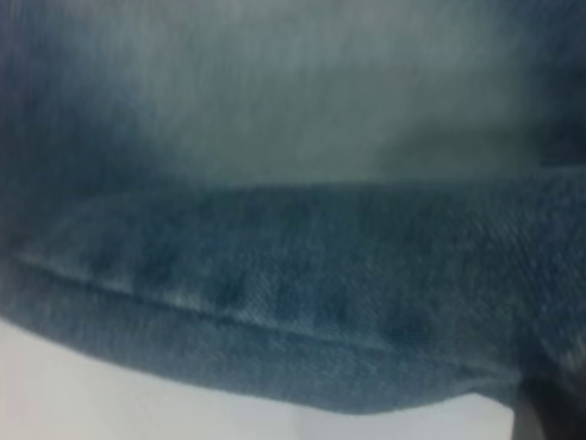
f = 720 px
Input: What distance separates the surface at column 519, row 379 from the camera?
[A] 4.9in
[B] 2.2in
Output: [A] 4.9in
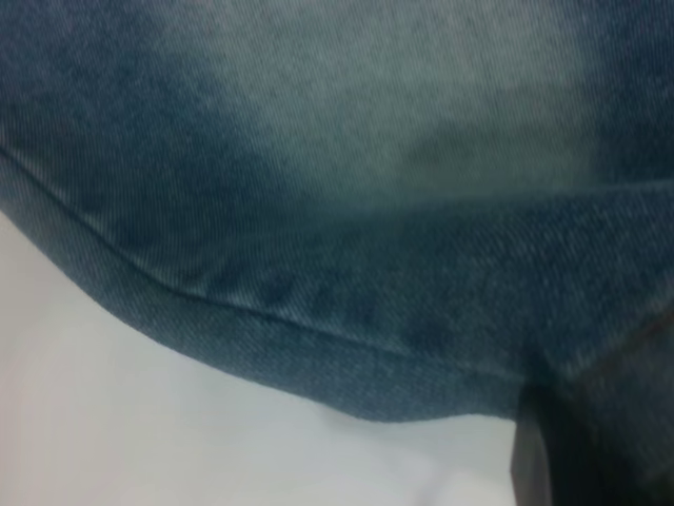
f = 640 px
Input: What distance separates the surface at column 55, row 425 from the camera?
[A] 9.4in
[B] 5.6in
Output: [A] 9.4in
